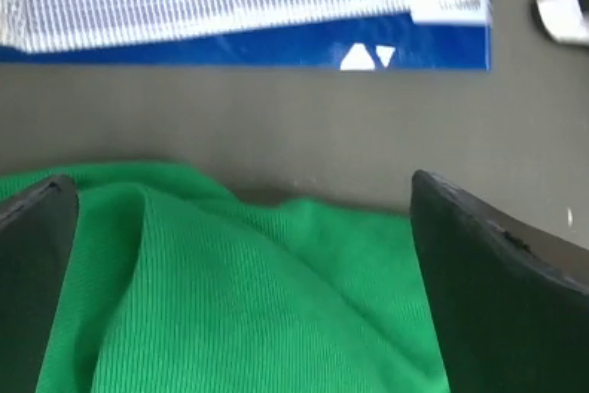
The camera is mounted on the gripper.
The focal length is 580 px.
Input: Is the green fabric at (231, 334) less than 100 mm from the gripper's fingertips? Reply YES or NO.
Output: YES
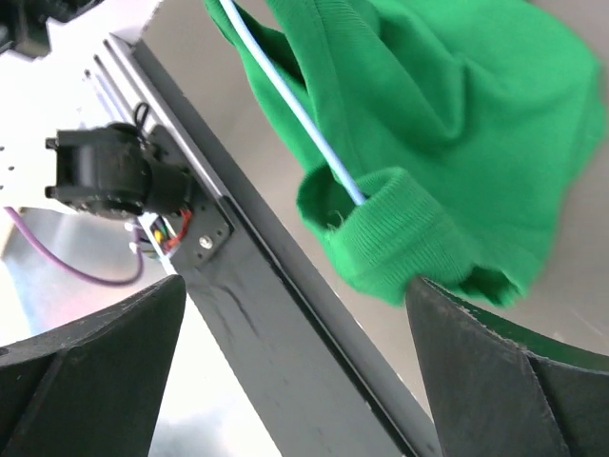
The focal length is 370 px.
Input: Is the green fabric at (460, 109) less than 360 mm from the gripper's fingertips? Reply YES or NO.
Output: YES
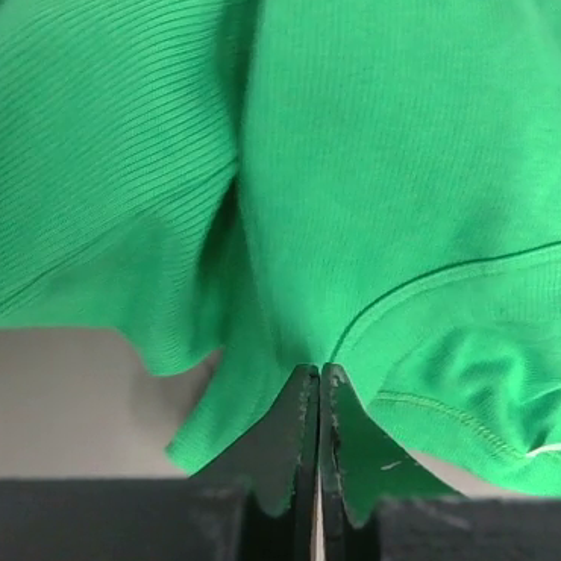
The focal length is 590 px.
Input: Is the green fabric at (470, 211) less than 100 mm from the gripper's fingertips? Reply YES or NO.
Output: YES
